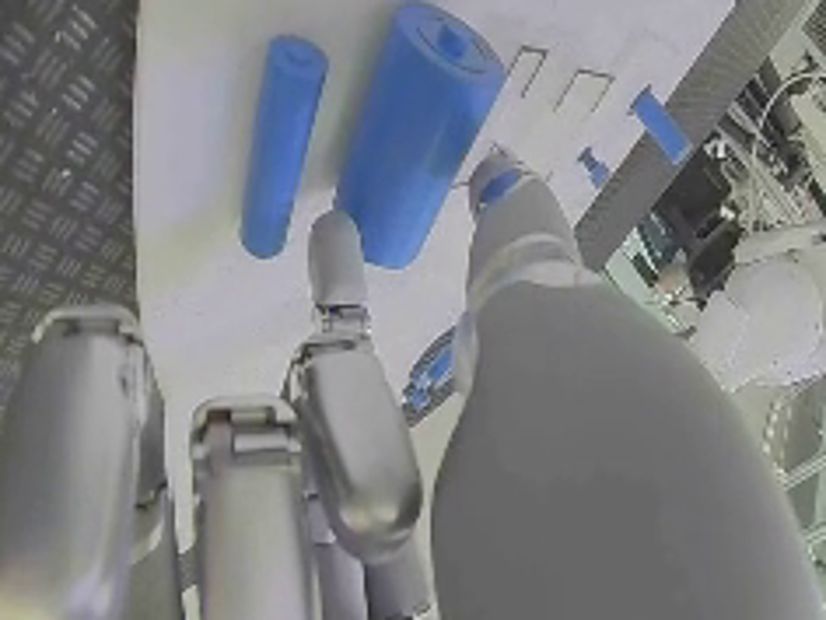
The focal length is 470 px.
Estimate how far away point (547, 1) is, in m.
0.15
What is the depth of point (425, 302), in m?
0.30
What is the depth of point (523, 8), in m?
0.15
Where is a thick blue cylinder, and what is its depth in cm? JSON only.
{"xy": [295, 71], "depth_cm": 9.4}
